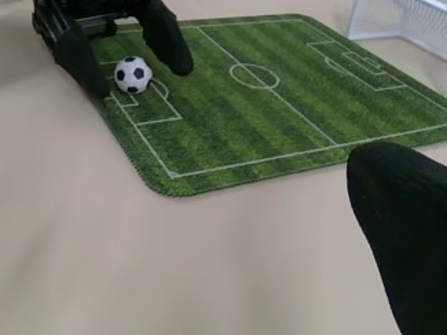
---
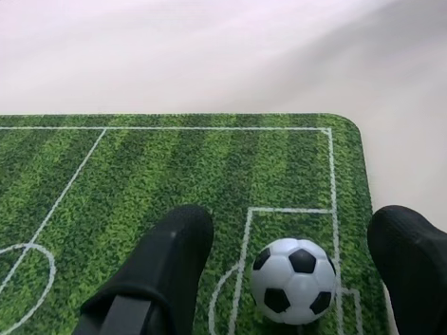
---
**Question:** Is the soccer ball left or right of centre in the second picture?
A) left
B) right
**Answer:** B) right

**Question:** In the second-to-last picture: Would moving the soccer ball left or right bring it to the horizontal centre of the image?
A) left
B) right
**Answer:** B) right

